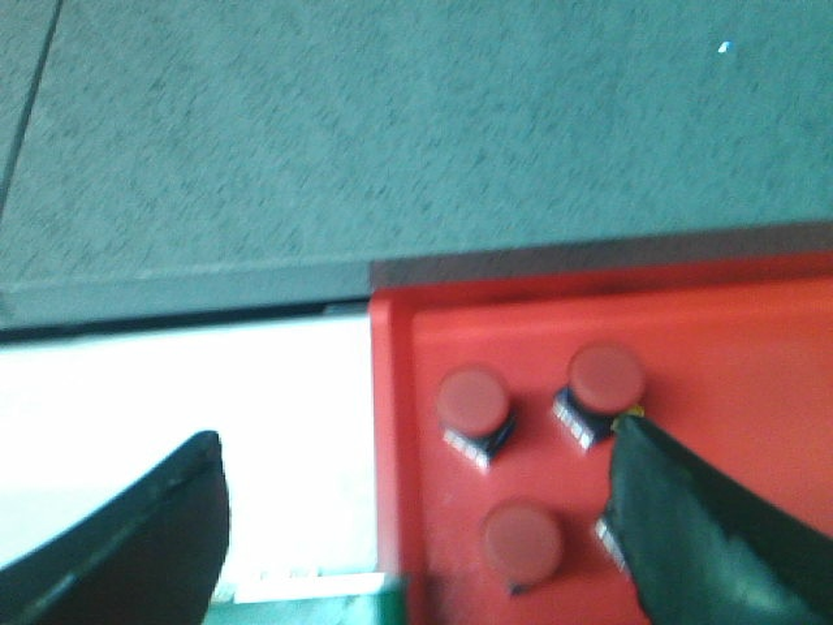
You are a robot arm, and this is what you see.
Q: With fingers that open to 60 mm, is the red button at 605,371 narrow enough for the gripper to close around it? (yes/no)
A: yes
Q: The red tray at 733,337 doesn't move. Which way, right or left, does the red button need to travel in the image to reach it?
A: right
